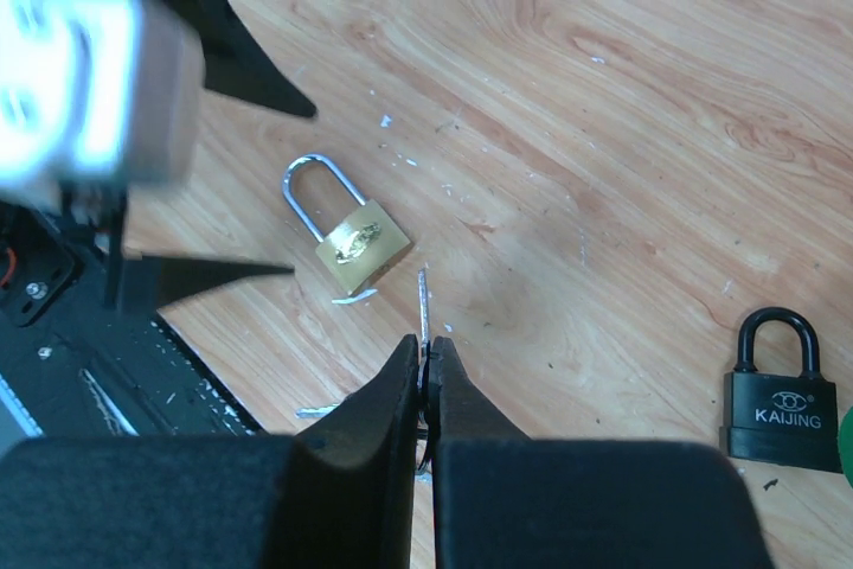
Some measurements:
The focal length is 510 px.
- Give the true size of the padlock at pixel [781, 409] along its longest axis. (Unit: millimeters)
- Around 86 millimeters
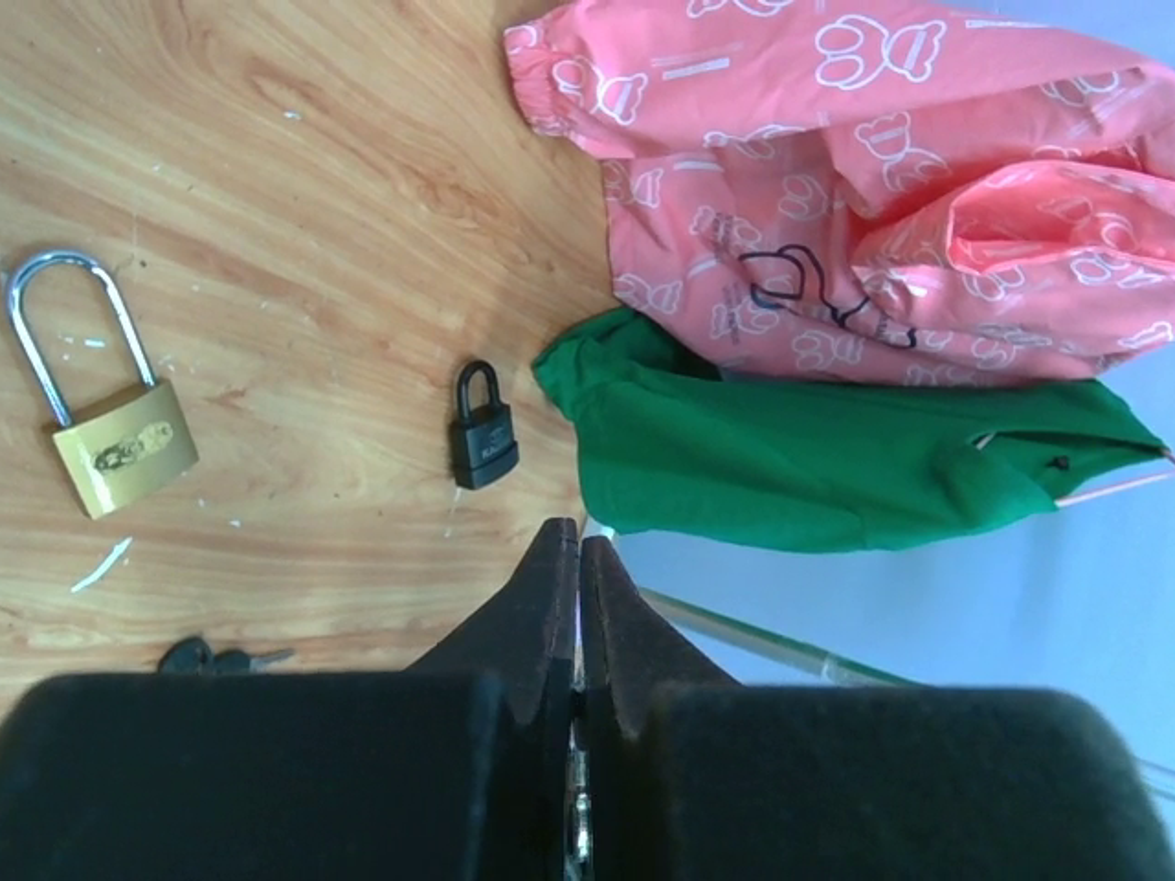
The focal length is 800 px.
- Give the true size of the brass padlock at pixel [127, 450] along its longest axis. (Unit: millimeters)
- Around 114 millimeters
